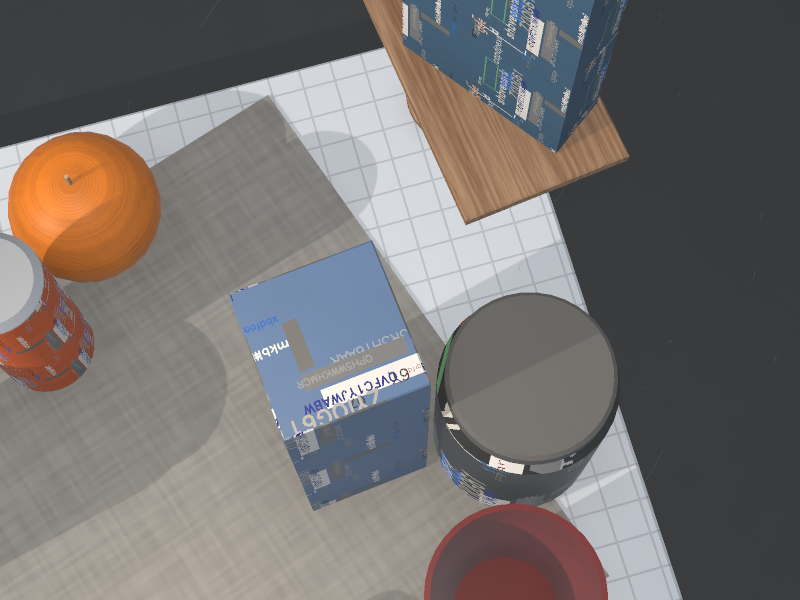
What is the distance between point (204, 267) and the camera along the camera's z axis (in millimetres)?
886

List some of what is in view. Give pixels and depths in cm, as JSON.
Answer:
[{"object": "box", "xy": [339, 373], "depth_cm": 65.3}, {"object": "jar", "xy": [523, 399], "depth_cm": 71.8}]

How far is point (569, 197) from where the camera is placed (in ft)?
6.132

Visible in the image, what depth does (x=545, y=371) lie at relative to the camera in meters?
0.722

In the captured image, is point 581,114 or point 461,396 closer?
point 461,396

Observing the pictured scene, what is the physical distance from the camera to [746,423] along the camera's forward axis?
70.49 inches

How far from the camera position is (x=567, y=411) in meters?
0.716

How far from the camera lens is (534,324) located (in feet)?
2.388

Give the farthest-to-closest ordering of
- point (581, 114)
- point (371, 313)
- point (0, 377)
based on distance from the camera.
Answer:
point (0, 377)
point (581, 114)
point (371, 313)

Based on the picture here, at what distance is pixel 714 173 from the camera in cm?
187.6

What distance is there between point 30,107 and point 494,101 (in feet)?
4.056

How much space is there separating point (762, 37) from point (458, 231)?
1.154 m

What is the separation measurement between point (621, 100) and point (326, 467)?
1250 millimetres

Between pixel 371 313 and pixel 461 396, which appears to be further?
pixel 461 396

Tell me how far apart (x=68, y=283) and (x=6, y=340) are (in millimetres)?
134

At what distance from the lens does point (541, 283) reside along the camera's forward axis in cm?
88.4

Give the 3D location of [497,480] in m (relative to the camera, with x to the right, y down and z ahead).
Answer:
(0.048, 0.090, 0.759)

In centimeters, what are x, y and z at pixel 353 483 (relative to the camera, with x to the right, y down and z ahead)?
(-2.5, 9.8, 81.2)
